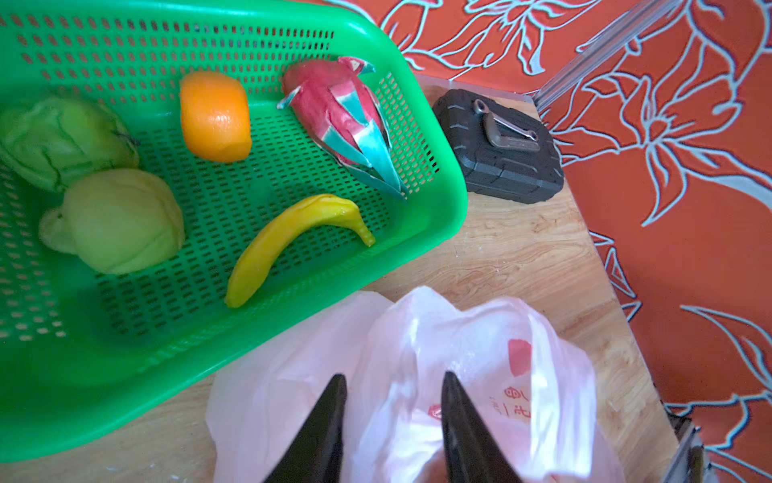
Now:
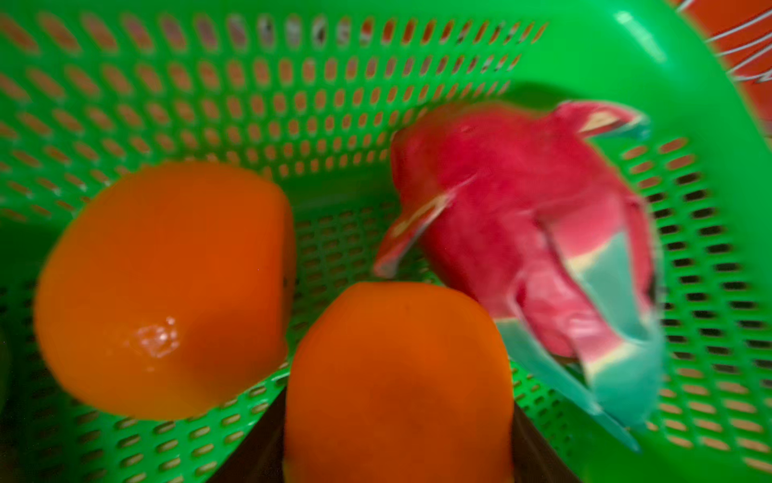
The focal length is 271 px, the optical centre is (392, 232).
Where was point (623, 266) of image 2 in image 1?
[356, 102]
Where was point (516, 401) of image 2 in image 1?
on the gripper
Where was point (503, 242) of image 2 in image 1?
[320, 97]
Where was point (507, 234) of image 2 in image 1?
[320, 94]
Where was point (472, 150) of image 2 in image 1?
[308, 71]
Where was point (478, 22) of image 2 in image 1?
[306, 29]
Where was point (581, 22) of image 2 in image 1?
[344, 31]
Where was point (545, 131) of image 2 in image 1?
[332, 65]
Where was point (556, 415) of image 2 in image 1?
[378, 202]
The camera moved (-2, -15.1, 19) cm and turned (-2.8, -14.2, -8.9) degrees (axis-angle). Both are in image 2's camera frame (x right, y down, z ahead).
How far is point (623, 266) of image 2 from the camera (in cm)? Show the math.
In image 1: (356, 102)
Lens distortion: small, but non-square pixels can throw off triangulation
Depth ≈ 8.6 cm
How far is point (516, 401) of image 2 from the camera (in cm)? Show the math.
In image 1: it moves with the camera, so can't triangulate
Depth ≈ 8.2 cm
